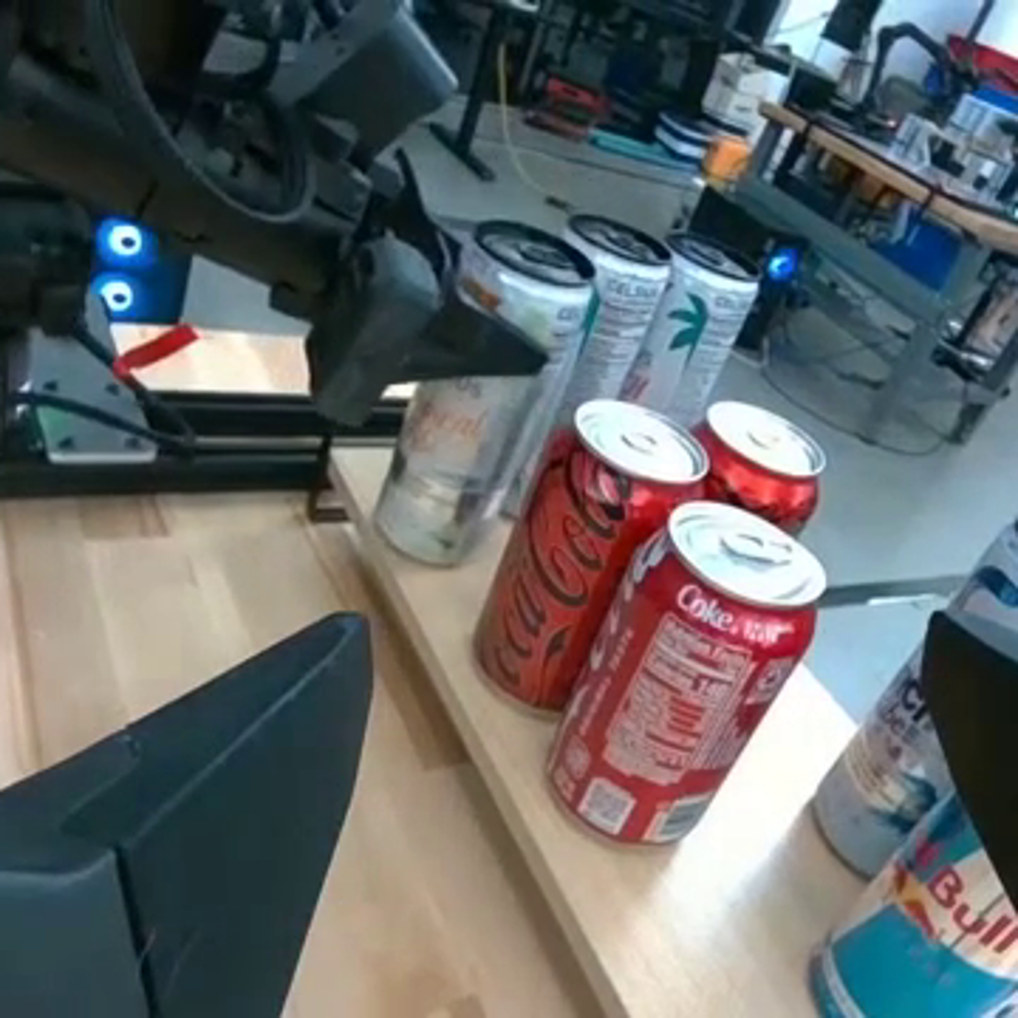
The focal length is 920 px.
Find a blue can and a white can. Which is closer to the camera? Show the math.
Blue can: pixel (923, 957), depth ≈ 28.3 cm
White can: pixel (527, 272), depth ≈ 37.0 cm
Comparison: 28.3 < 37.0
Answer: blue can
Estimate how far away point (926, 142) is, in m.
3.172
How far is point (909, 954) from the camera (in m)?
0.287
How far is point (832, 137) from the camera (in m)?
3.212
